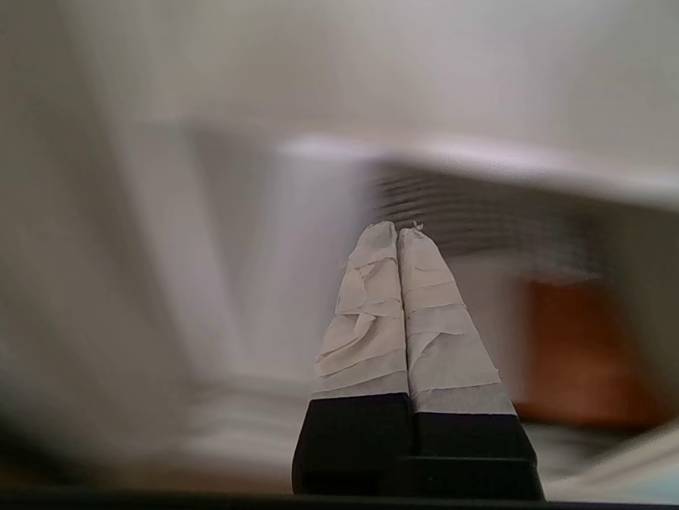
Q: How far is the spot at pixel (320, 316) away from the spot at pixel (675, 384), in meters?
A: about 0.491 meters
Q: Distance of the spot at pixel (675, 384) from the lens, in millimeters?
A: about 566 millimeters
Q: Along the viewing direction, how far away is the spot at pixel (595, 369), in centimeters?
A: about 57.0 centimeters
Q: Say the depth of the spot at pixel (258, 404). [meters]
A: about 0.662 meters
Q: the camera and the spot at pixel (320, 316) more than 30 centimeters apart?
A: yes
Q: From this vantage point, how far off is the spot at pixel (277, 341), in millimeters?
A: about 717 millimeters
